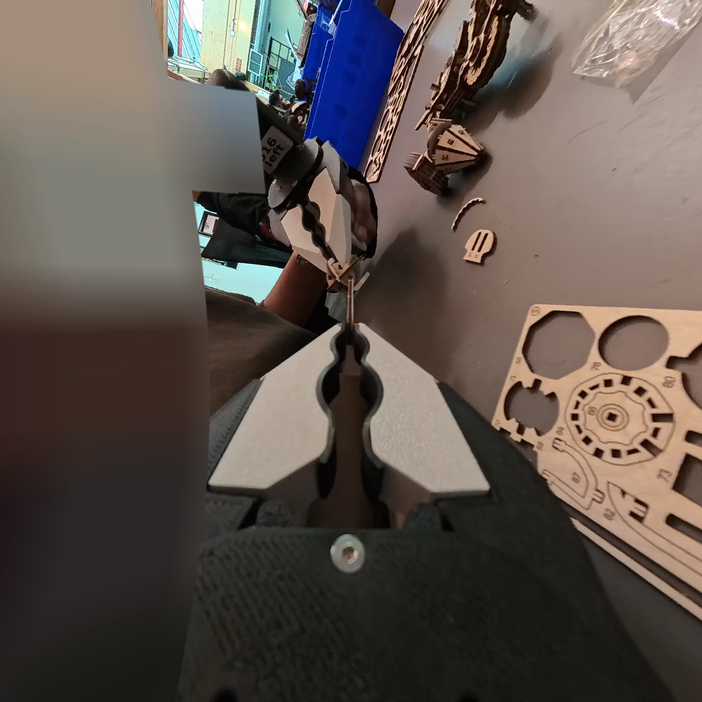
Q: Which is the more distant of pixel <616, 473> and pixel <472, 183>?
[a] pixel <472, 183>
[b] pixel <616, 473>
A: [a]
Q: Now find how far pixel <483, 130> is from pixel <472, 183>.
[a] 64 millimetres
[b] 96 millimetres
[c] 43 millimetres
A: [c]
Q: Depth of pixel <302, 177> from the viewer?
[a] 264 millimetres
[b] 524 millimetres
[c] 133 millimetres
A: [a]
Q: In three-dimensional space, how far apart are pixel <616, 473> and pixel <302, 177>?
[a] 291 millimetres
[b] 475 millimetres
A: [a]
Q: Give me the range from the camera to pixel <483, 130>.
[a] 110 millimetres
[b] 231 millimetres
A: [b]
